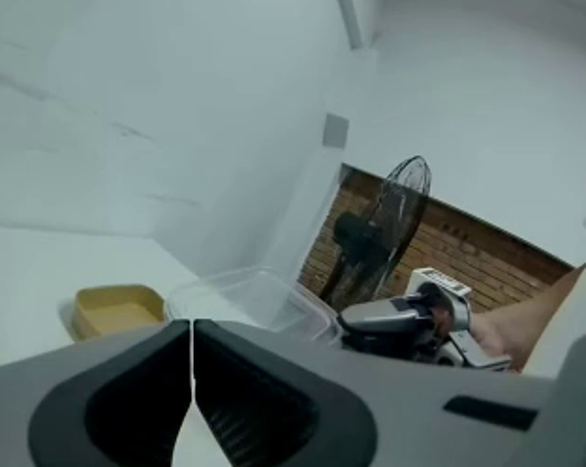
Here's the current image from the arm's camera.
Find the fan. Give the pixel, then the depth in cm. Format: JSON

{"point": [378, 246], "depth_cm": 121}

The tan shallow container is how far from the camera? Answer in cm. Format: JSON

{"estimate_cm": 40}

